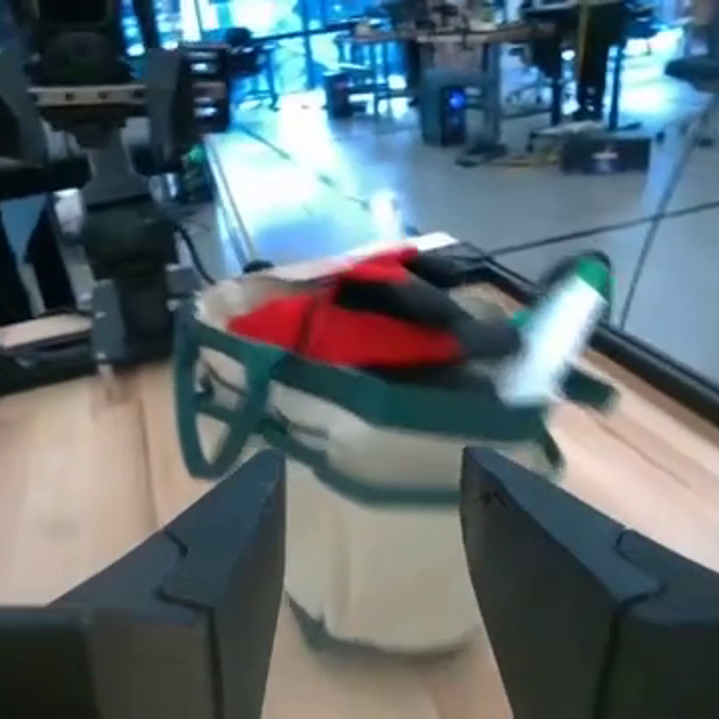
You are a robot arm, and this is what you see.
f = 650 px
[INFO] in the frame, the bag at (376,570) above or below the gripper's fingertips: below
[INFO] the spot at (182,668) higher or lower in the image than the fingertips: lower
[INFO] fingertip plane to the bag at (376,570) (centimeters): 13.4
